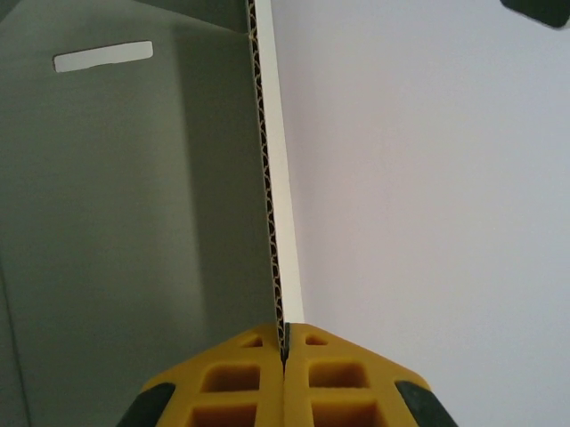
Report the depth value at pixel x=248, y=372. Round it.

~7 centimeters

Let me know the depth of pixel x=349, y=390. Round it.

~6 centimeters

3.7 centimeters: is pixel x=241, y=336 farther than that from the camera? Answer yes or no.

Yes

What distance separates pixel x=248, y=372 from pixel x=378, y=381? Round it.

~3 centimeters

